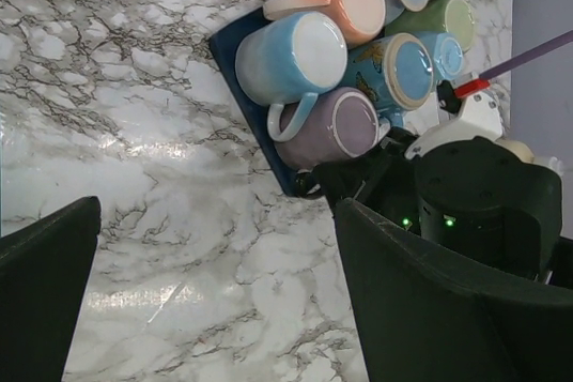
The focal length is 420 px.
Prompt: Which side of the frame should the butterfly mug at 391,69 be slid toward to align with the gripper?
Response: Left

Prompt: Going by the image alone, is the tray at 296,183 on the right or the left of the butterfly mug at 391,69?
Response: Left

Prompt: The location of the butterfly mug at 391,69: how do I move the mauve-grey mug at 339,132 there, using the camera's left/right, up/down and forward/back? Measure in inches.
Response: Right by 2.2 inches; up by 2.6 inches; forward by 0.3 inches

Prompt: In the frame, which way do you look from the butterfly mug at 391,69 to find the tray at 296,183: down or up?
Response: Down

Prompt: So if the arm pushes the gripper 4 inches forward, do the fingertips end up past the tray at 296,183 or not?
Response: No

